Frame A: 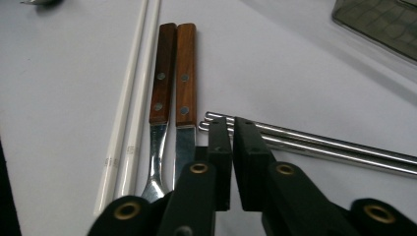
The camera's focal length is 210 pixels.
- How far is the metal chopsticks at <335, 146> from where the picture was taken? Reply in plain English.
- Somewhere near 0.122 m.
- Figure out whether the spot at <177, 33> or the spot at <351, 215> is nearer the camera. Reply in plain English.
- The spot at <351, 215> is the nearer one.
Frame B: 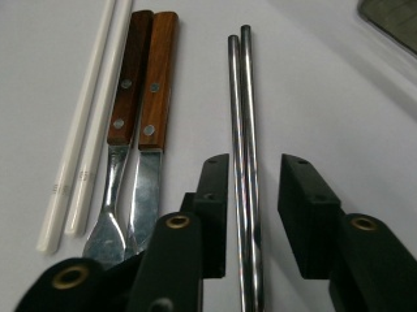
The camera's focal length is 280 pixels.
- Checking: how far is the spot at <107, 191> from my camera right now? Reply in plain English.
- Around 0.149 m.
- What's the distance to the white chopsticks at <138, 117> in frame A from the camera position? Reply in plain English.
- It's 0.149 m away.
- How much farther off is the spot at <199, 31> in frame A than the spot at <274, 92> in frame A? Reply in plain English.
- 0.042 m.
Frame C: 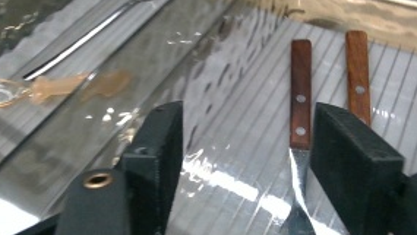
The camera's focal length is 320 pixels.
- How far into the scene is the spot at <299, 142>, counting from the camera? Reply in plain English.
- 0.209 m.
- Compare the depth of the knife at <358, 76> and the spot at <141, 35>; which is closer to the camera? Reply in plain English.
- I'd say the spot at <141, 35>.
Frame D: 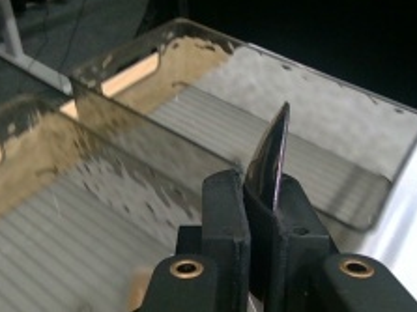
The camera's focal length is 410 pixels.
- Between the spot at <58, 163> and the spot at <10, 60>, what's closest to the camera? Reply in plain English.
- That's the spot at <58, 163>.
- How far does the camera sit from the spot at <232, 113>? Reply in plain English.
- About 0.437 m.
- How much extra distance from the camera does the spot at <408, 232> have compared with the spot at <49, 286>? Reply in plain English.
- Something like 0.062 m.
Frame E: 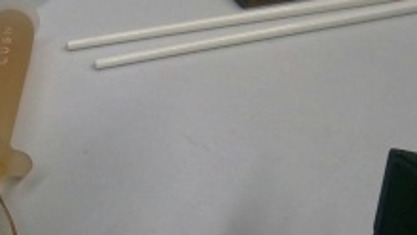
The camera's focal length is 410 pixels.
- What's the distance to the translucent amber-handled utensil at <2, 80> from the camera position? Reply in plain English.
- About 0.146 m.
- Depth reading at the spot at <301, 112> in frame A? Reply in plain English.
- That's 0.137 m.
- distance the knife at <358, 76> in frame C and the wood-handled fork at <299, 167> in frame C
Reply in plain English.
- I'd say 0.082 m.
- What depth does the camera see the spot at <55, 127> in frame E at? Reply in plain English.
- 0.155 m, roughly.
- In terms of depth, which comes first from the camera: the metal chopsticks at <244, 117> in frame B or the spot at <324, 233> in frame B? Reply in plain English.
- The spot at <324, 233> in frame B is the nearer one.
